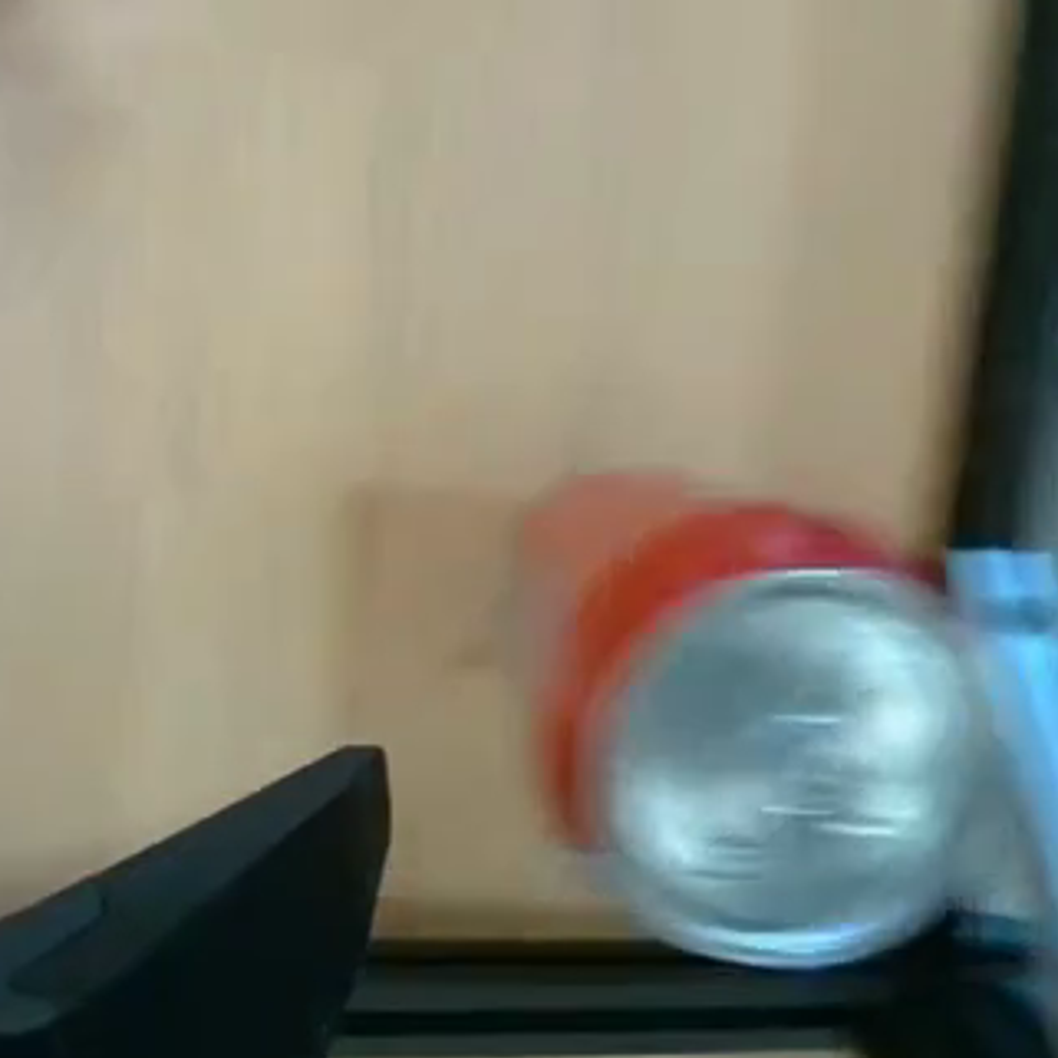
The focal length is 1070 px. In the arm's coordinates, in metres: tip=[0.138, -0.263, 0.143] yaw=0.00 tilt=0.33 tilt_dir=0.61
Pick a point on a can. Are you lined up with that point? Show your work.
Can: at (749, 670)
Spot straight below the gripper: (638, 702)
Offset right in the image ~ 0.015 m
Offset up in the image ~ 0.003 m
Image right, in the arm's axes = (cos(yaw), sin(yaw)) = (cos(0.00), sin(0.00)) = (1.000, 0.000)
Image up, in the arm's axes = (-sin(yaw), cos(yaw)) = (0.000, 1.000)
Move = offset right * image right + offset up * image up = 0.015 * (1.000, 0.000) + 0.003 * (0.000, 1.000) = (0.015, 0.003) m
New position = tip + move = (0.138, -0.263) + (0.015, 0.003) = (0.153, -0.260) m
Length of the move = sqrt(0.015**2 + 0.003**2) = 0.015 m
Lined up (within 0.02 m)? 0.015 < 0.02, so yes
